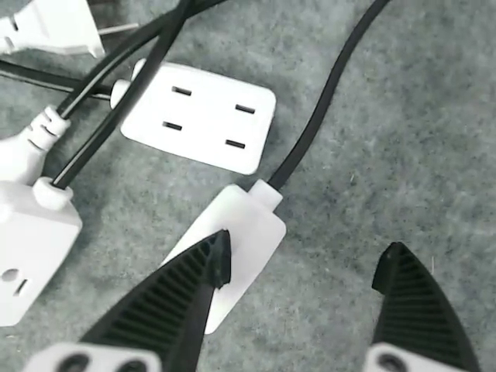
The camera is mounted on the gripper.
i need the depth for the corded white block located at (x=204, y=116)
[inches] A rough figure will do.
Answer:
5 in.
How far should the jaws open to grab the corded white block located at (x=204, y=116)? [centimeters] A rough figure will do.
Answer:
3 cm.
